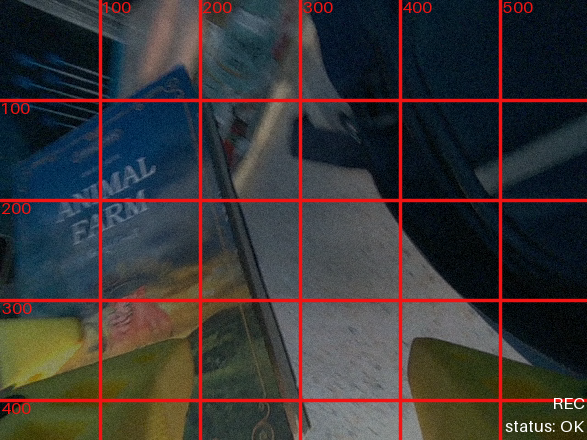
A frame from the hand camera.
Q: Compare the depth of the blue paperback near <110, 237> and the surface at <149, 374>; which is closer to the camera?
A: The surface at <149, 374>
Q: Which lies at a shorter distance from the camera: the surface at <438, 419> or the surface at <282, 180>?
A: The surface at <438, 419>
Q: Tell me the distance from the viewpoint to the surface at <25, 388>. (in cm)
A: 6.7 centimeters
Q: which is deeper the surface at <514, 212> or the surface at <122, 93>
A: The surface at <122, 93>
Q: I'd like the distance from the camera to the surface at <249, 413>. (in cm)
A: 15.1 centimeters
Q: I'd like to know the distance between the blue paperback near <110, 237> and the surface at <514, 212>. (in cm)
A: 19.6 centimeters
